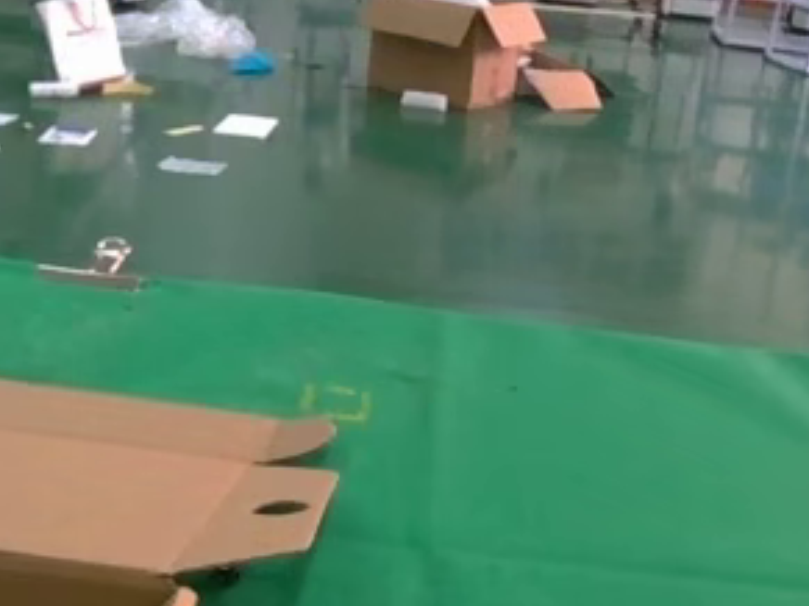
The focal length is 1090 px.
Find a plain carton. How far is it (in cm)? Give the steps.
Location: (443, 48)
Edge pixels: (369, 43), (519, 59)
Apparent size = √((519 - 369)² + (59 - 43)²) = 151 px
Real size ≈ 59.0 cm
Distance = focal length · real size / apparent size = 1090 · 59.0 / 151 = 425.9 cm
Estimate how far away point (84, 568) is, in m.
0.391
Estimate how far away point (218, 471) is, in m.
0.536
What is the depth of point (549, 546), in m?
0.518
